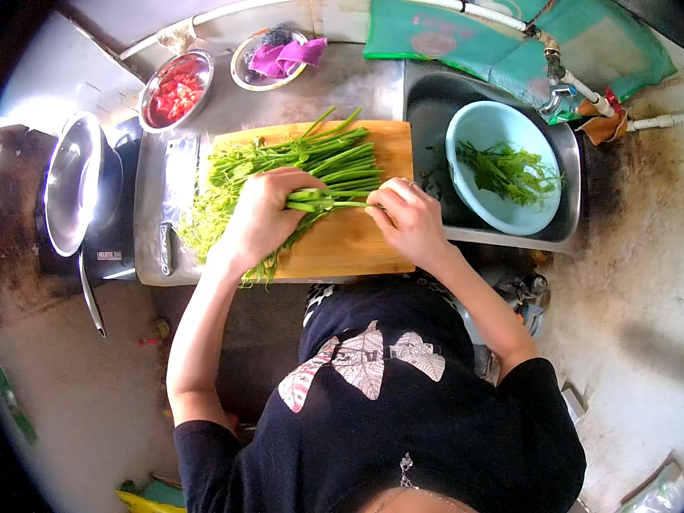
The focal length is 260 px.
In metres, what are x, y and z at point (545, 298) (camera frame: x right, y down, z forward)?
(0.722, 0.151, 0.724)

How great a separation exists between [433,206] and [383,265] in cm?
19.3

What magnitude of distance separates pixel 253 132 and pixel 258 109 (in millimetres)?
60

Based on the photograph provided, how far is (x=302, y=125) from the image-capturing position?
43.6cm

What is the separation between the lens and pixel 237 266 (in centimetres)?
23.4

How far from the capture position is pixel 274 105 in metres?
0.447

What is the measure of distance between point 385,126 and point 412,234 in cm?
25.0

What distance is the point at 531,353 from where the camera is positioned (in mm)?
287

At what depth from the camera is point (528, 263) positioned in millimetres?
669

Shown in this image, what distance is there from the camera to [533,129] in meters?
0.487

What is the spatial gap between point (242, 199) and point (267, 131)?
0.898 feet

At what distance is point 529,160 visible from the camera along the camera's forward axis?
1.786 ft

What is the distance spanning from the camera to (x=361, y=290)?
0.466 m

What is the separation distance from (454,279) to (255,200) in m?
0.258

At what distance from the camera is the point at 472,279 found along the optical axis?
0.319m

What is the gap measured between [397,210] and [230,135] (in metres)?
0.363

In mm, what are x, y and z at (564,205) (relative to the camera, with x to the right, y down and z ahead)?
(597, -144, 511)

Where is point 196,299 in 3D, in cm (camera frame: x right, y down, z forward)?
(-15.9, 4.5, 25.0)
